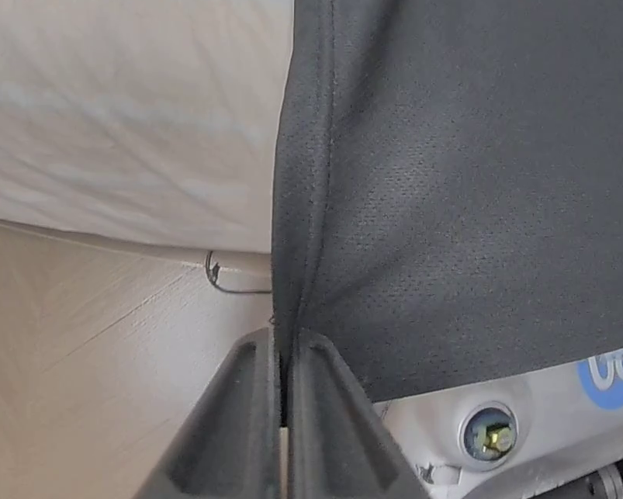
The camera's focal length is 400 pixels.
> I need to know which of point (x=524, y=423) and point (x=261, y=12) is farther from the camera. Tell me briefly.
Looks like point (x=524, y=423).
> which one is more distant point (x=39, y=198) or point (x=187, y=29)
Tell me briefly.
It's point (x=39, y=198).
> Identify the one closer to the camera: point (x=76, y=341) or point (x=372, y=0). Tell me briefly.
Point (x=372, y=0) is closer to the camera.
> Check: point (x=500, y=413) nearer than 0.2 m to camera? (Y/N)
N
